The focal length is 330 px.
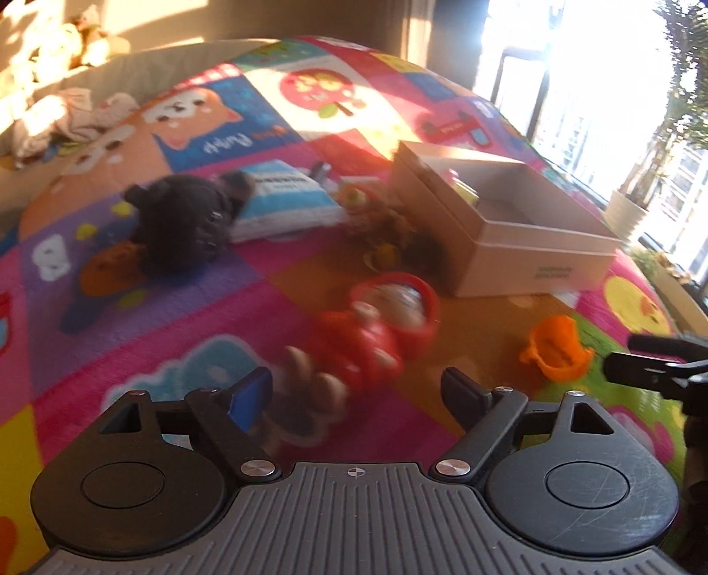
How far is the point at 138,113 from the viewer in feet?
1.121

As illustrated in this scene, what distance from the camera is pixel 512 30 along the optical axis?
217.5 centimetres

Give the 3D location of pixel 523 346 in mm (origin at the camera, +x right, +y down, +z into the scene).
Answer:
(125, 40, 222)

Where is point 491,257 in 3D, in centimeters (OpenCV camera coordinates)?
(9.9, -2.6, 22.8)

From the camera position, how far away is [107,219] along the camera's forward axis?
0.250 m

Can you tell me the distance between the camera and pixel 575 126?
83.08 inches

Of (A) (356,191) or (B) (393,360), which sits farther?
(A) (356,191)

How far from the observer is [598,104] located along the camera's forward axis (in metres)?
1.810

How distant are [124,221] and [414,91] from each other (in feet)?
1.778

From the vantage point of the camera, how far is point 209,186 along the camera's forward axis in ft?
0.703

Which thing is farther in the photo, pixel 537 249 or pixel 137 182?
pixel 137 182

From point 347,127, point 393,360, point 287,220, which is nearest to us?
point 393,360

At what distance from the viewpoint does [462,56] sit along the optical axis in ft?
3.281

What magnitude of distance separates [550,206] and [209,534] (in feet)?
1.451

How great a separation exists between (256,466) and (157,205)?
0.191 meters

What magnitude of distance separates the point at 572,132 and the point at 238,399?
314.2 cm

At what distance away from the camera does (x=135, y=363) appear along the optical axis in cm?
16.2
